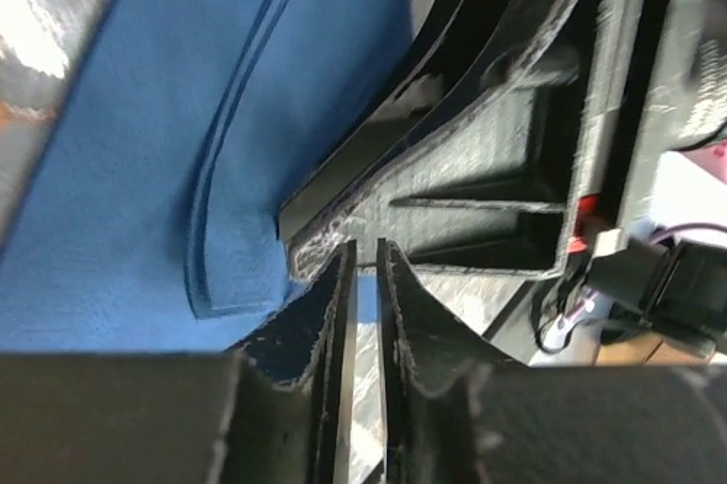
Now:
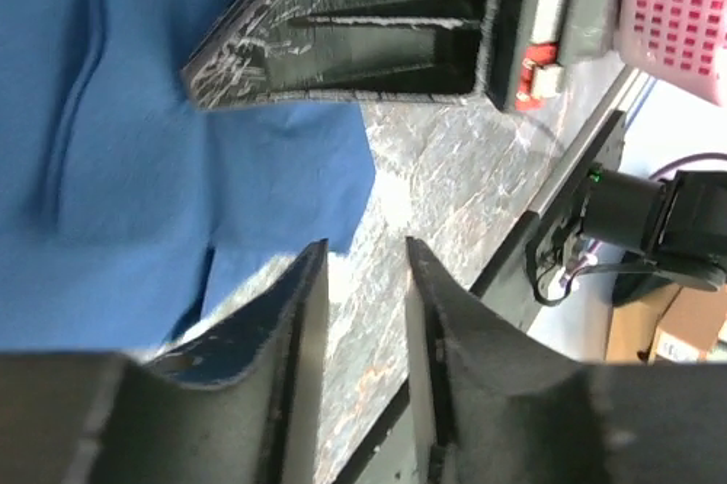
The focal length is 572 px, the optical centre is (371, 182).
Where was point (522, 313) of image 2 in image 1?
[521, 354]
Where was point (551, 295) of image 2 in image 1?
[552, 344]
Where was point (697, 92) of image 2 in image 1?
[710, 170]
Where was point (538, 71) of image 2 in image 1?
[597, 231]
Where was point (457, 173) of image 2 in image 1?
hidden
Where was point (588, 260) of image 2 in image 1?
[585, 305]
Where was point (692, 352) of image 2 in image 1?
hidden
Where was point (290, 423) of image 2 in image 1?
on the gripper
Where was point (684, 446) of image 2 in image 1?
on the gripper
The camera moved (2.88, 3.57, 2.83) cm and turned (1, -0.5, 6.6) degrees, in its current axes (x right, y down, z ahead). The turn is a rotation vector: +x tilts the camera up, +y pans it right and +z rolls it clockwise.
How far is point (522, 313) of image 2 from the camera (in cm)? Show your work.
In image 1: (521, 354)
Lens distortion: small
Corrected for the turn = (521, 354) rotated by (-1, 0.5, -6.6) degrees = (547, 347)
Shift in y = 347 - 313 = 34 px
Pixels from centre = 347 - 182 = 165 px
Depth = (focal length * move down - pixels from centre * move ahead) / shift = (572 * 3.57 - 165 * 2.83) / 34 = (2042.04 - 466.95) / 34 = 1575.09 / 34 = 46.3 cm
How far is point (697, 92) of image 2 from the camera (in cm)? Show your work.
In image 1: (710, 170)
Lens distortion: small
Corrected for the turn = (710, 170) rotated by (-1, 0.5, -6.6) degrees = (713, 141)
Shift in y = 141 - 92 = 49 px
Pixels from centre = 141 - 182 = -41 px
Depth = (focal length * move down - pixels from centre * move ahead) / shift = (572 * 3.57 - (-41) * 2.83) / 49 = (2042.04 - (-116.03)) / 49 = 2158.07 / 49 = 44.0 cm
